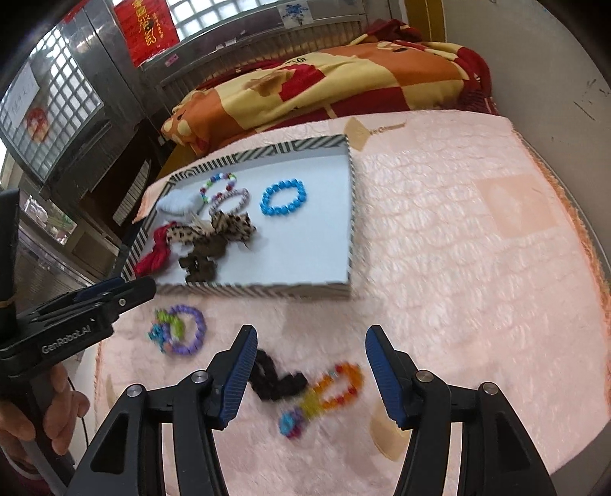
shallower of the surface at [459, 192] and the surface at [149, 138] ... the surface at [459, 192]
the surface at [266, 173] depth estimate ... 33 centimeters
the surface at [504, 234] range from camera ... 20 centimeters
